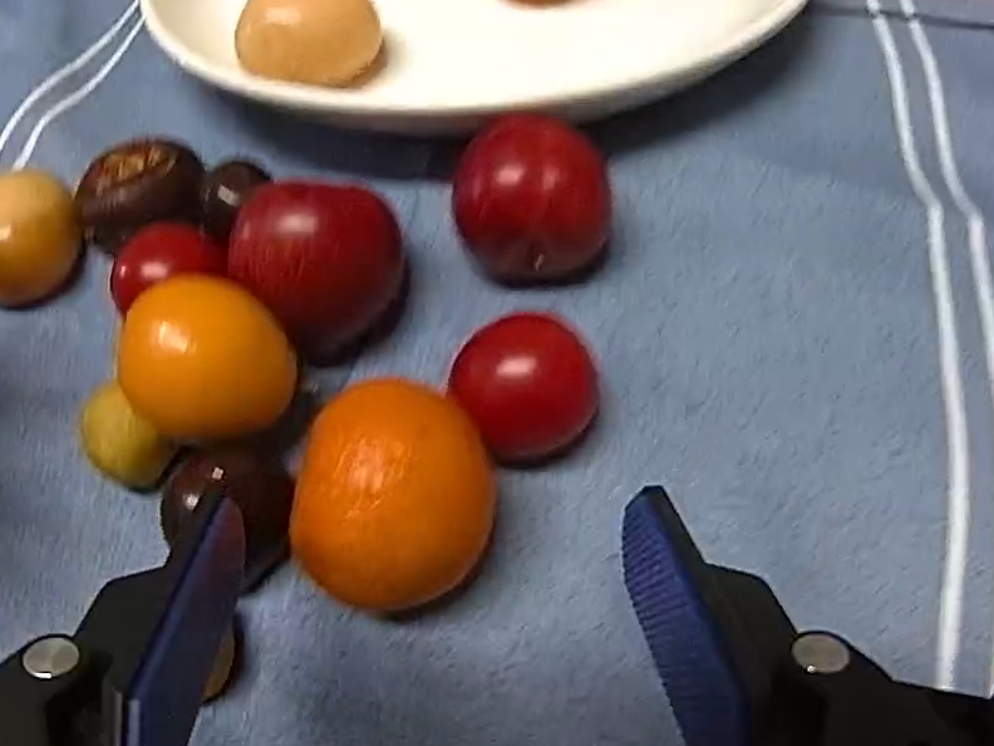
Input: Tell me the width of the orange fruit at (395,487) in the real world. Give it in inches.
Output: Approx. 1.5 in
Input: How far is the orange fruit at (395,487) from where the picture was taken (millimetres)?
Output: Approx. 133 mm
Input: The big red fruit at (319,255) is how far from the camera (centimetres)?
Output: Approx. 16.8 cm
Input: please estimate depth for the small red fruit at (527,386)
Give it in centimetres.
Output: Approx. 15.3 cm
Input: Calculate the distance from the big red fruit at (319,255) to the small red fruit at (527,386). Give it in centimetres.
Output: Approx. 5.4 cm
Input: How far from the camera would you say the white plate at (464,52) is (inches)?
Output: Approx. 9.5 in
